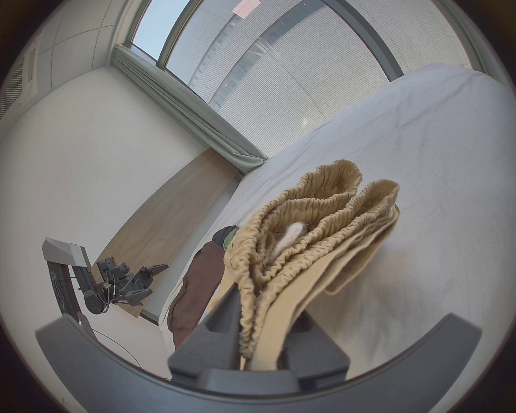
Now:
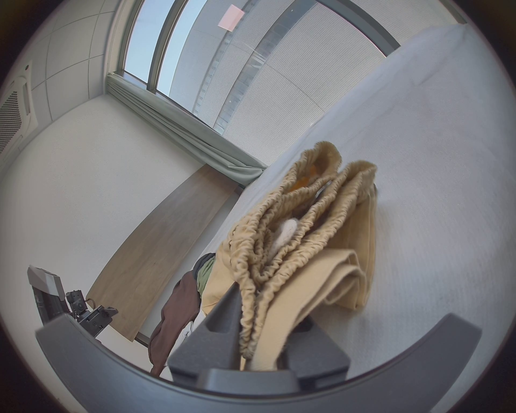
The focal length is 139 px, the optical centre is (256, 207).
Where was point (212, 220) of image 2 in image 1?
[215, 201]
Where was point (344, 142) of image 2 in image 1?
[345, 154]
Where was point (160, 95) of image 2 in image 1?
[169, 74]
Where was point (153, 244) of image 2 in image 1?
[160, 220]
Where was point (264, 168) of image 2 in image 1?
[265, 159]
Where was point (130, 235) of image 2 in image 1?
[137, 211]
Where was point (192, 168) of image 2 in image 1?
[196, 151]
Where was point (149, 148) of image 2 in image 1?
[154, 126]
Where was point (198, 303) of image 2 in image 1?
hidden
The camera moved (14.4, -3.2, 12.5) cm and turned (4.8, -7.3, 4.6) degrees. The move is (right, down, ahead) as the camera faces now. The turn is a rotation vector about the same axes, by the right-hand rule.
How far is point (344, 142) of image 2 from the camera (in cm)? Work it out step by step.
Same point in image 1: (345, 154)
Lens distortion: too large to triangulate
Depth by eye ≈ 24.1 cm
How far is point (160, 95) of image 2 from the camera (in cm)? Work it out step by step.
Same point in image 1: (169, 74)
Lens distortion: too large to triangulate
Depth by eye ≈ 101.4 cm
